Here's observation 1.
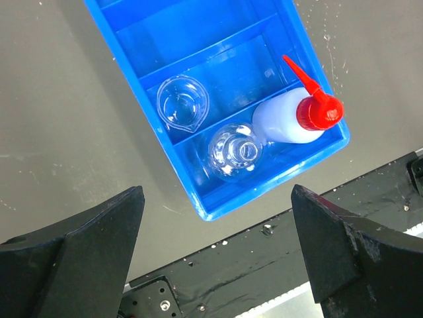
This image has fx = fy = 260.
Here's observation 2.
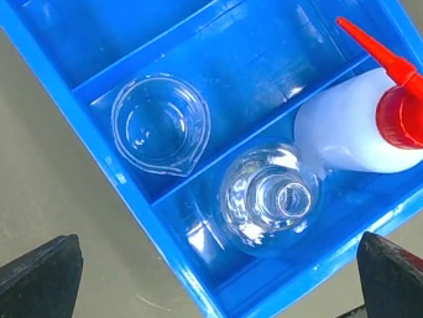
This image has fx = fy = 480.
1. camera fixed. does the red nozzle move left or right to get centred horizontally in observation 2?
Left
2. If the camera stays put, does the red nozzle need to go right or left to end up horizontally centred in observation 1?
Left
